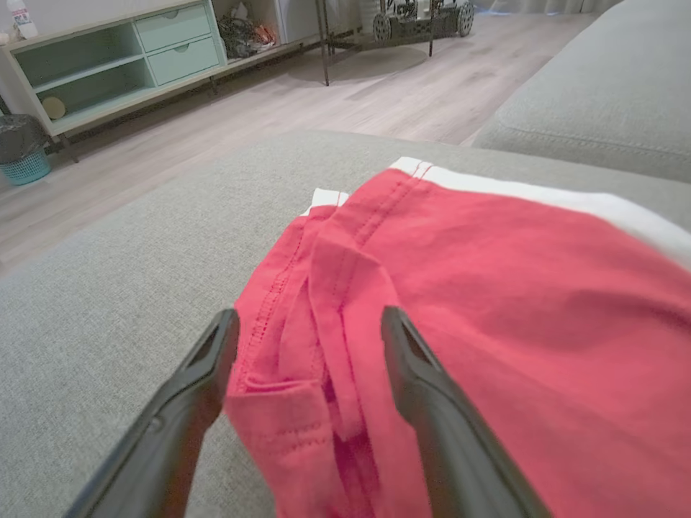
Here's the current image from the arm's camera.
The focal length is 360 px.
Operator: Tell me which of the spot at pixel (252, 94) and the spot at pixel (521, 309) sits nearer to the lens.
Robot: The spot at pixel (521, 309).
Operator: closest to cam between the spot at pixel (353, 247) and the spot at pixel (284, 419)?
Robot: The spot at pixel (284, 419).
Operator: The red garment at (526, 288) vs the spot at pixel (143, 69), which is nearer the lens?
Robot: The red garment at (526, 288).
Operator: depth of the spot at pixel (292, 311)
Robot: Around 13 cm.
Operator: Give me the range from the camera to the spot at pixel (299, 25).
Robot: Around 234 cm.
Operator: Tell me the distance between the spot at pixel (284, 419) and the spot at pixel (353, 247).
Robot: Around 7 cm.
